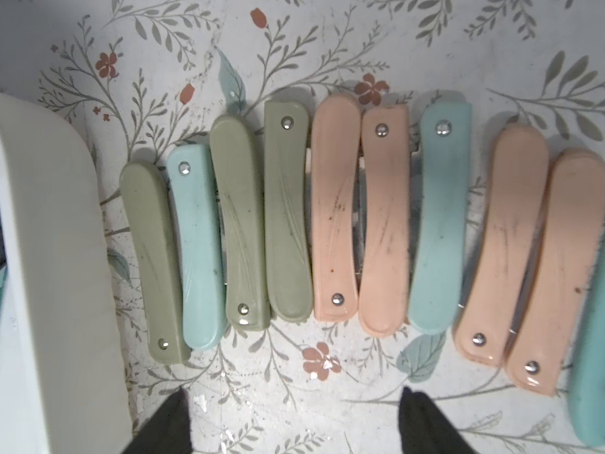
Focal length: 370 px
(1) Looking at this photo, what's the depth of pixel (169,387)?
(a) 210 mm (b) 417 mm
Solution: a
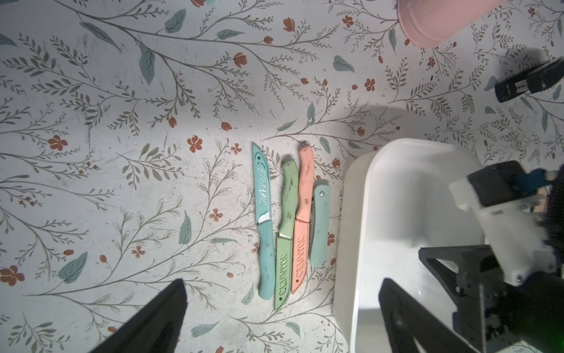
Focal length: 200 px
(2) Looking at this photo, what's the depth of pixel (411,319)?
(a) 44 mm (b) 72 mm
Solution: b
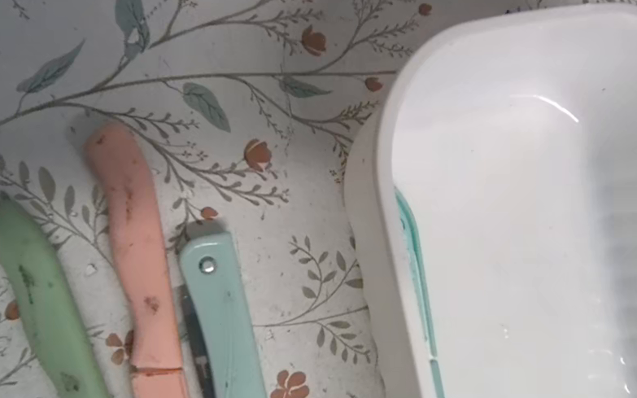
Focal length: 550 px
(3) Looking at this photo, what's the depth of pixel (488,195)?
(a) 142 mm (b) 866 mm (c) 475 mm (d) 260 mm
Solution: d
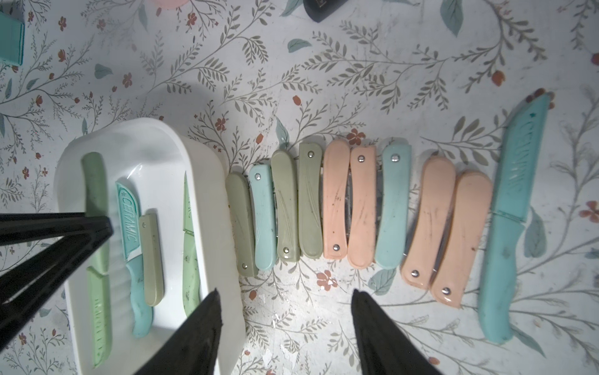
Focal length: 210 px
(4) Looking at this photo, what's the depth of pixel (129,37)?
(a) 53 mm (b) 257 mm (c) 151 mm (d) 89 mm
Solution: b
